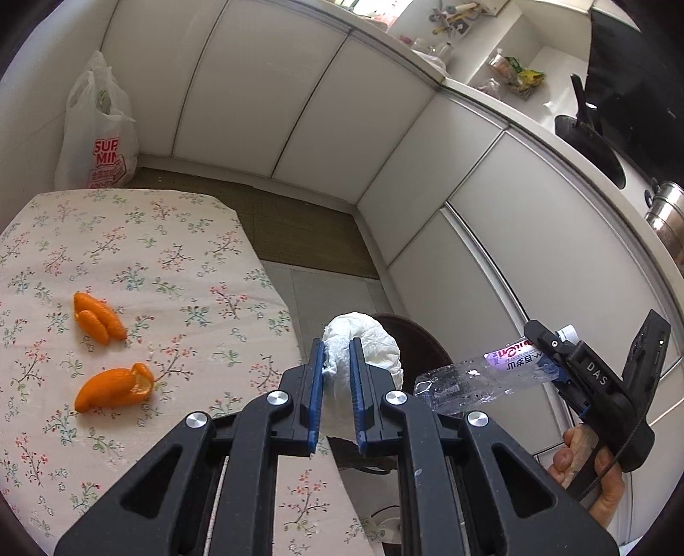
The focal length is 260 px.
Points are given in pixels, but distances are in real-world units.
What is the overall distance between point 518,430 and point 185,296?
0.709 m

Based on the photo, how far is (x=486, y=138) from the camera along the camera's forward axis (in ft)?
1.971

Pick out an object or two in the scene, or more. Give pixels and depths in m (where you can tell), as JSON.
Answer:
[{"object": "steel pot", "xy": [666, 213]}, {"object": "floral tablecloth", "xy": [170, 265], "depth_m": 0.324}, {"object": "black pan", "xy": [589, 140]}, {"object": "dark brown bin", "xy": [427, 346], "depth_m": 0.465}, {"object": "crumpled white tissue", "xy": [371, 355]}, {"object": "white plastic shopping bag", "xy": [96, 133]}]

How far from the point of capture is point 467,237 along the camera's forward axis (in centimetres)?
65.6

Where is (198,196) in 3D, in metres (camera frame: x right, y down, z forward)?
(-0.269, -0.168, 0.441)

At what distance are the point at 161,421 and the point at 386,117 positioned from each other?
3.501ft

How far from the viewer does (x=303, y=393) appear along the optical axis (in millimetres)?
85

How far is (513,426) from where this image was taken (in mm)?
446

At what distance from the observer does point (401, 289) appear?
85.6cm

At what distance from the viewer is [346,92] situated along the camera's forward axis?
2.414ft

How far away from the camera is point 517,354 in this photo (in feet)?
0.624

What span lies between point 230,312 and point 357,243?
0.830 metres

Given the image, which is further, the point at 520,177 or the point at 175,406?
the point at 520,177

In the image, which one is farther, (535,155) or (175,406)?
(535,155)

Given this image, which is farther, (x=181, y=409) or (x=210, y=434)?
(x=181, y=409)

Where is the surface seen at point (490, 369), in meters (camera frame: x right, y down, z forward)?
(0.140, 0.079, 0.202)

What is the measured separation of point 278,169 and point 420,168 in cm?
52.9

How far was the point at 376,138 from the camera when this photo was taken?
0.909 m
